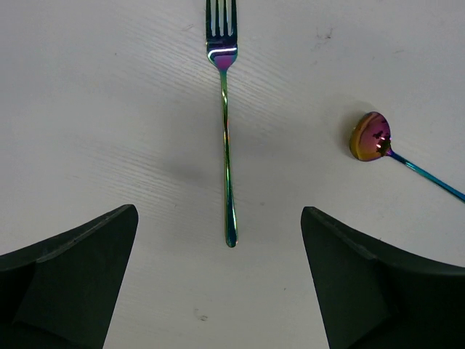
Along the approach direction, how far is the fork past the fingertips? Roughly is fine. 127 mm.
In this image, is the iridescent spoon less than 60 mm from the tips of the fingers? No.
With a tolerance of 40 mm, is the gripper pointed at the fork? Yes.
